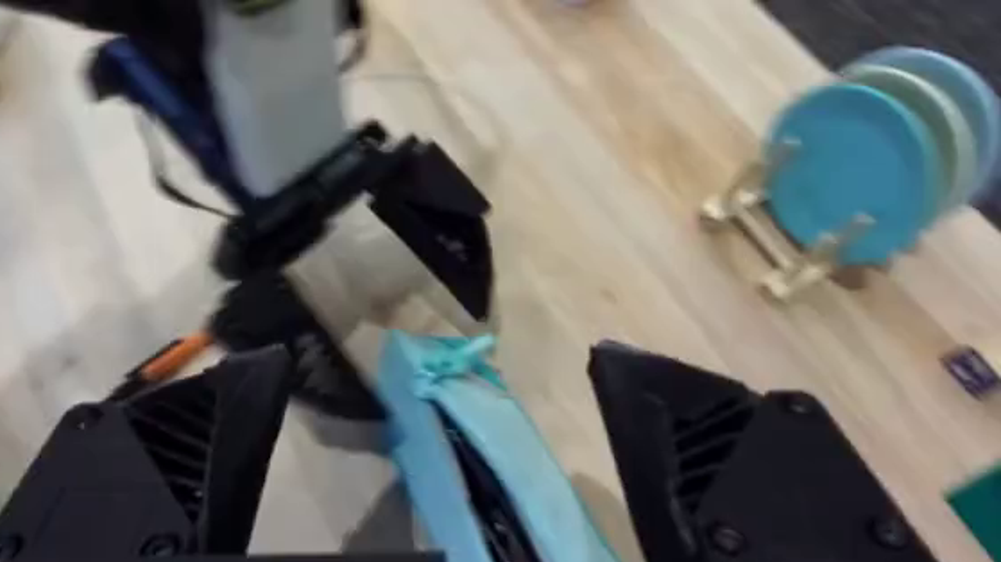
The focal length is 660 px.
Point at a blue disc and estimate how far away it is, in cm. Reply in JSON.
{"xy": [860, 167], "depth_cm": 39.0}
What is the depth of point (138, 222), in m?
0.498
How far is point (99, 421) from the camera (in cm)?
13.8
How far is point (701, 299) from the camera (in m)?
0.449
